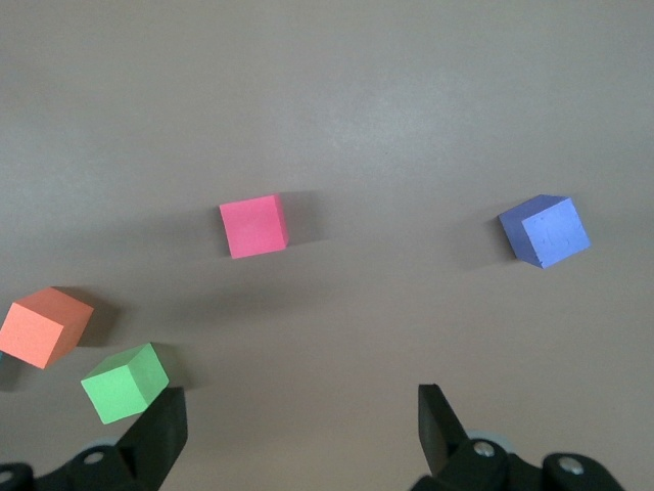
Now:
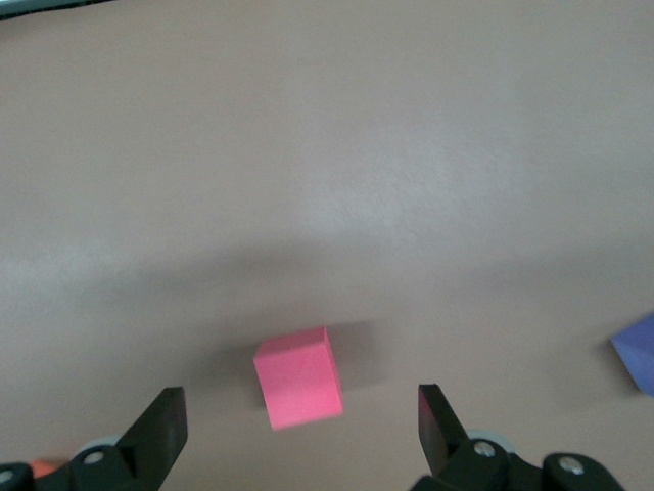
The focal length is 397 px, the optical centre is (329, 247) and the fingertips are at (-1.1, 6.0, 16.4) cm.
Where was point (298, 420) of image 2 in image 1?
[252, 252]
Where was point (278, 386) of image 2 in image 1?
[238, 226]
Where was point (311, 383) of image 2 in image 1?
[263, 228]
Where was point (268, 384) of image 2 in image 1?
[230, 224]
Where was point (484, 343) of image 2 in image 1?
[403, 214]
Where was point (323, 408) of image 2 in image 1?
[271, 246]
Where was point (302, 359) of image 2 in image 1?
[257, 207]
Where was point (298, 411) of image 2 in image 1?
[252, 246]
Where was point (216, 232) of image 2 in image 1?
[192, 112]
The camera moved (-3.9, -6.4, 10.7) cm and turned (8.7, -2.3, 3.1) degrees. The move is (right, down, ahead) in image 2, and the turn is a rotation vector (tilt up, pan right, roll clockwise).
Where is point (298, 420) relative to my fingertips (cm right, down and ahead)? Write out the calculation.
In image 1: (252, 252)
Lens distortion: small
Corrected for the turn = (252, 252) rotated by (-8.7, 2.3, -3.1) degrees = (269, 316)
Disparity in y = 316 - 420 = -104 px
Pixels from centre = 316 - 247 = 69 px
Depth = (focal length * move down - pixels from centre * move ahead) / disparity = (397 * (-6.4) - 69 * 10.7) / (-104) = (-2540.8 - 738.3) / (-104) = -3279.1 / (-104) = 31.5 cm
Right of the camera ≈ -2.4 cm
Down from the camera ≈ 13.9 cm
From the fingertips = (right, down, depth) - fingertips = (-2.4, 13.9, 31.5) - (-1.1, 6.0, 16.4) = (-1.3, 7.9, 15.1) cm
Is that point where the fingertips would close? no
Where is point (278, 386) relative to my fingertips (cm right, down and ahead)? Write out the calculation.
In image 1: (238, 226)
Lens distortion: small
Corrected for the turn = (238, 226) rotated by (-8.7, 2.3, -3.1) degrees = (255, 291)
Disparity in y = 291 - 386 = -95 px
Pixels from centre = 291 - 247 = 44 px
Depth = (focal length * move down - pixels from centre * move ahead) / disparity = (397 * (-6.4) - 44 * 10.7) / (-95) = (-2540.8 - 470.8) / (-95) = -3011.6 / (-95) = 31.7 cm
Right of the camera = (x - centre x) * depth / focal length = (278 - 329) * 31.7 / 397 = -4.1 cm
Down from the camera = (y - centre y) * depth / focal length = (386 - 247) * 31.7 / 397 = 11.1 cm
From the fingertips = (right, down, depth) - fingertips = (-4.1, 11.1, 31.7) - (-1.1, 6.0, 16.4) = (-3.0, 5.1, 15.3) cm
Is that point where the fingertips would close? no
